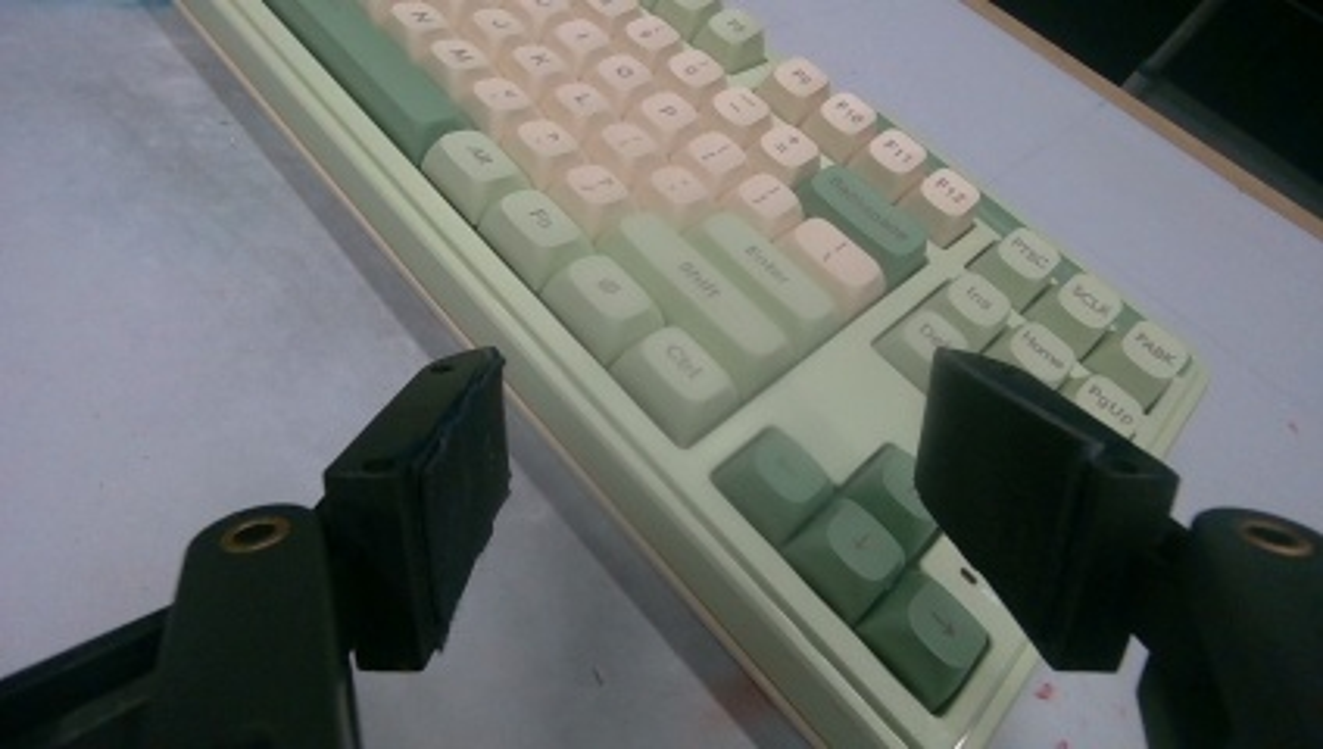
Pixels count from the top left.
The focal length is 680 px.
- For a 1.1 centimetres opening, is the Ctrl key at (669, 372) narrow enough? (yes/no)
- No
